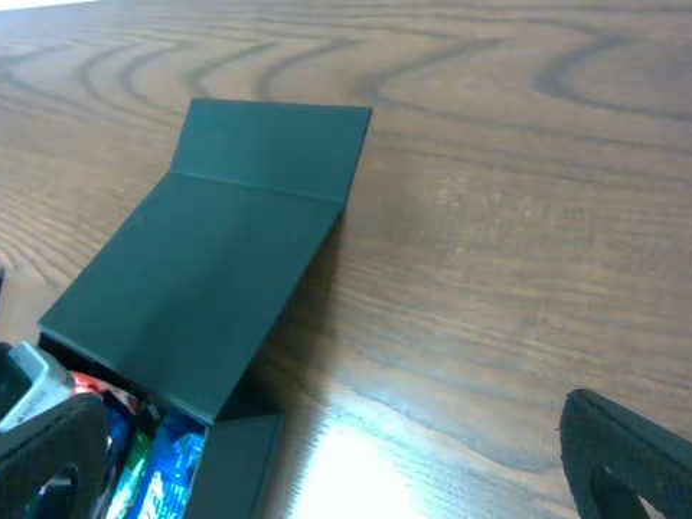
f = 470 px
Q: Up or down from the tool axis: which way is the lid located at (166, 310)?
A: down
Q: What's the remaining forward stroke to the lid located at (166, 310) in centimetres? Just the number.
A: 22.7
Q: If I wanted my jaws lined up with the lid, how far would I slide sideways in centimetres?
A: 12.1 to the left
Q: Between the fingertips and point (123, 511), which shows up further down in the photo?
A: point (123, 511)
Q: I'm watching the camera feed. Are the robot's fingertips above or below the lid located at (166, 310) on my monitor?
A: below
